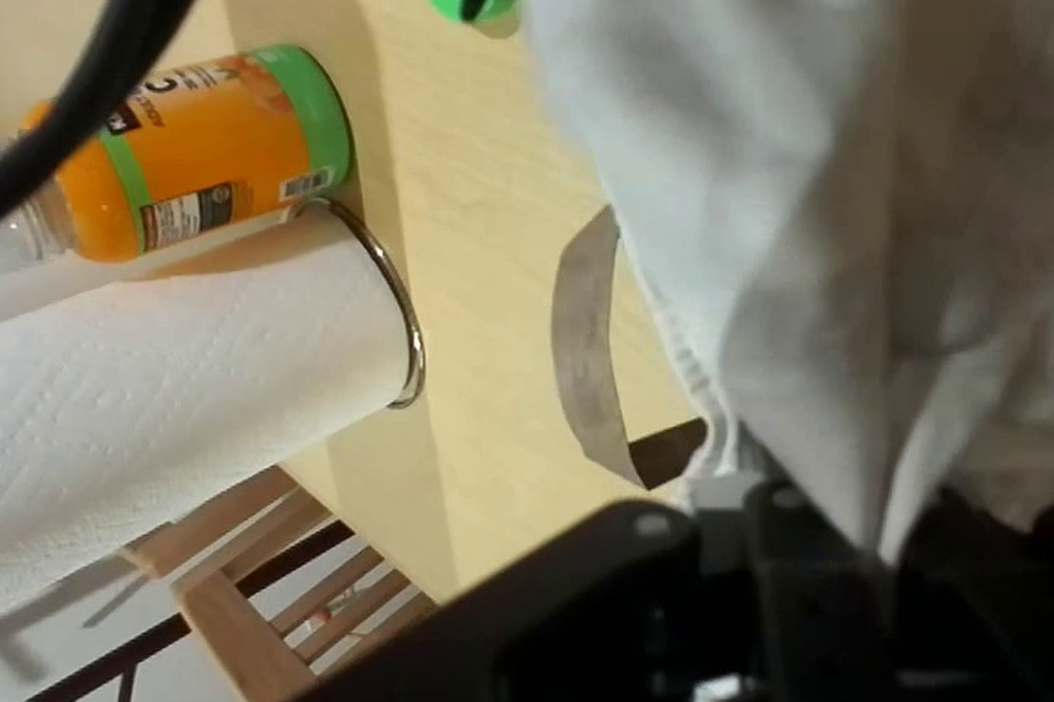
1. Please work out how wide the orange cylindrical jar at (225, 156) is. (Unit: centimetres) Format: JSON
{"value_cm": 8.5}
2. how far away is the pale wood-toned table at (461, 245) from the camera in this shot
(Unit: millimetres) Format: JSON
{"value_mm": 551}
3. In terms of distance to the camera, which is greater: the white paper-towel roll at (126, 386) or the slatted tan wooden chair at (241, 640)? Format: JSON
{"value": "slatted tan wooden chair"}
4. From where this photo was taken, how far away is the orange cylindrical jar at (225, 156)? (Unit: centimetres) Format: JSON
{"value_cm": 53.2}
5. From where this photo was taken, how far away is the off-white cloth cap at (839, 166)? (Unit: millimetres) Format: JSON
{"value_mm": 121}
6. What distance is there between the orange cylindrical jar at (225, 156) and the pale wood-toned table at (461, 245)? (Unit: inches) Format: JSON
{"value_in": 5.2}
